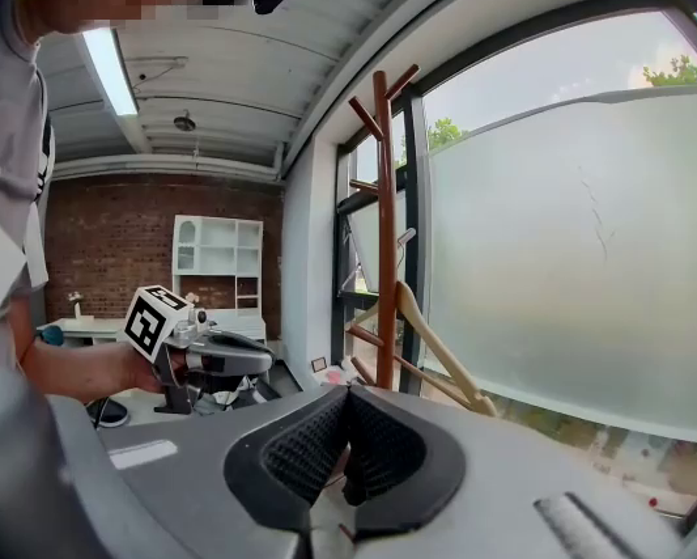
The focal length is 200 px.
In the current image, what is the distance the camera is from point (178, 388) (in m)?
0.18

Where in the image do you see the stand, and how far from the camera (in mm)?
[383,233], 347 mm

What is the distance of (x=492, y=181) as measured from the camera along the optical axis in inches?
29.98

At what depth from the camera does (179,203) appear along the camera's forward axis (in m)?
1.99

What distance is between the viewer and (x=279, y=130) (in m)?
1.94

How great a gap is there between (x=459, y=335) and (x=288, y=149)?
264.1cm

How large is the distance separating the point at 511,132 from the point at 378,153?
0.87 metres

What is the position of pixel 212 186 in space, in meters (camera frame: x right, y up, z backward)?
(-1.778, 1.224, -2.180)

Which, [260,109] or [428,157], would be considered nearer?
[428,157]

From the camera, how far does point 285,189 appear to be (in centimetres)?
258.9

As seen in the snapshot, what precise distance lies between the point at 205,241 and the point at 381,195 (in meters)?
2.37

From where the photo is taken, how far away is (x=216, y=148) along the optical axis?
6.919ft

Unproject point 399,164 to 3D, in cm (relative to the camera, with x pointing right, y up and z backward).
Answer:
(37.1, 84.8, -132.0)

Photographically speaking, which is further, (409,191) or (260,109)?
(260,109)

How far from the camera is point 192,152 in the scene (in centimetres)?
204.9

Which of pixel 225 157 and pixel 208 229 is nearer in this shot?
pixel 208 229

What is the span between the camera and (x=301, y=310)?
1.89m

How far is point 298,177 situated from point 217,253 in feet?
4.21
